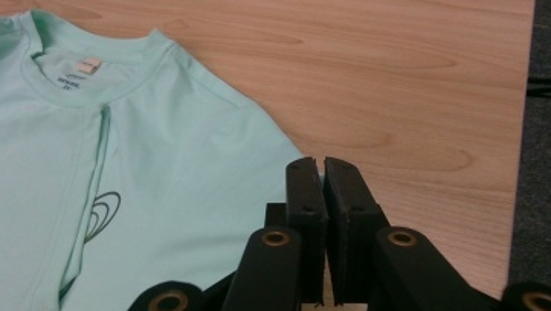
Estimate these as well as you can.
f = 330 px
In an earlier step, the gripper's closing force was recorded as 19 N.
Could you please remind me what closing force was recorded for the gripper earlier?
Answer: 19 N
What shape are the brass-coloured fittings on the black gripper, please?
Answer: They are round, like small rings.
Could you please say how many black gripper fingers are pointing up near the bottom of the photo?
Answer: Two fingers
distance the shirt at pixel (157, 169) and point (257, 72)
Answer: Roughly 8.8 centimetres.
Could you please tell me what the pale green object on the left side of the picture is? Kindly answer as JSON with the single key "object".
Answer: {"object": "shirt"}
